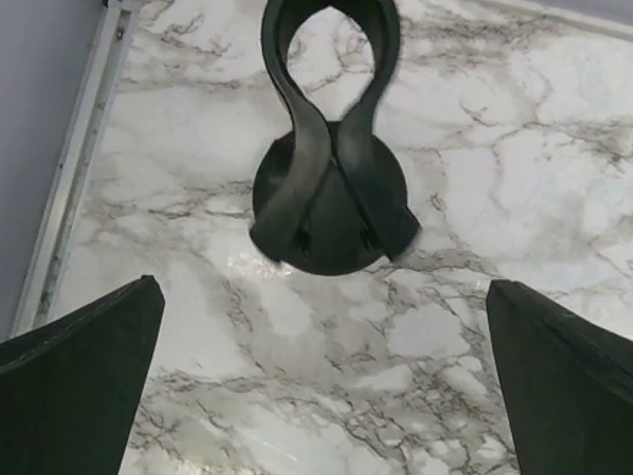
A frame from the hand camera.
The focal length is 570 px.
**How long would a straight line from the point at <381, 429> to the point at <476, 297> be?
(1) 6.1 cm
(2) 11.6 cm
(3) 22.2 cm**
(2) 11.6 cm

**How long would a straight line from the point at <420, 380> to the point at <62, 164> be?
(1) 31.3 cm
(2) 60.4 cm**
(1) 31.3 cm

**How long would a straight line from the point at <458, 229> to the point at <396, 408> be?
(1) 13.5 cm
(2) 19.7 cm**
(1) 13.5 cm

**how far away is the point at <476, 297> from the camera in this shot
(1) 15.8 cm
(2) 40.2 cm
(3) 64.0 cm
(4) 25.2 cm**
(2) 40.2 cm

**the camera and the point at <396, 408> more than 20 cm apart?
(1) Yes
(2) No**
(1) Yes

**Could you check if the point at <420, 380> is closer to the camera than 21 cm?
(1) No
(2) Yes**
(1) No

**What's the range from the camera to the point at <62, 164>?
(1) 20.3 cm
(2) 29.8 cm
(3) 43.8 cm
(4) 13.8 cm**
(3) 43.8 cm

